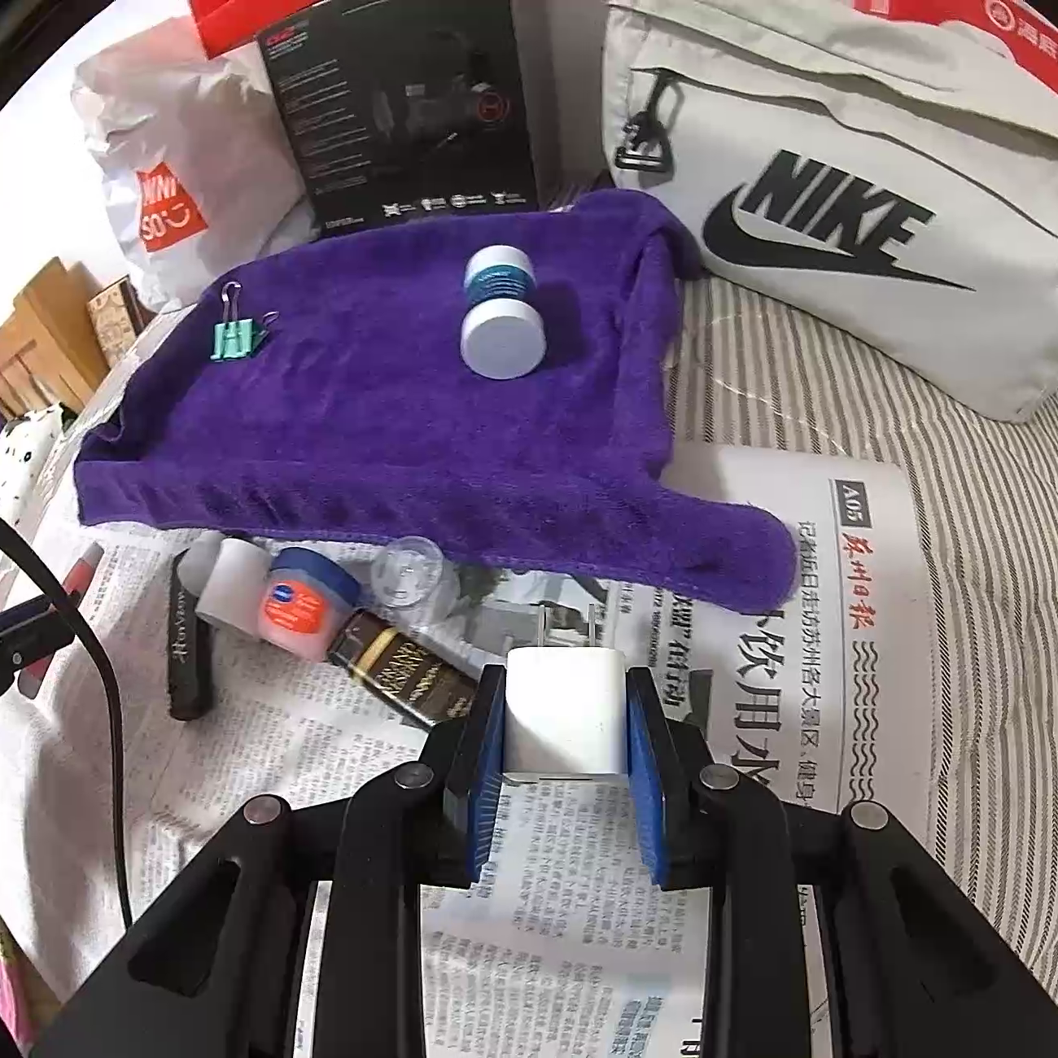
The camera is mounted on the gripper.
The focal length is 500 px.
Operator: From the viewpoint of someone standing in front of the camera but facing toward the lens, on which side, left or right, does the white plug adapter sit relative to the Vaseline jar?
1. left
2. right
Robot: 1
Operator: Compared with the spot now at the image centre, does the Vaseline jar slip out of the picture later or earlier when the camera turns left?
1. earlier
2. later
Robot: 2
Operator: Towing the white plug adapter and the Vaseline jar away from the lens together, is the white plug adapter the trailing one?
1. no
2. yes
Robot: 2
Operator: Pulled directly away from the camera, would the white plug adapter lead the way ahead of the Vaseline jar?
1. yes
2. no
Robot: 2
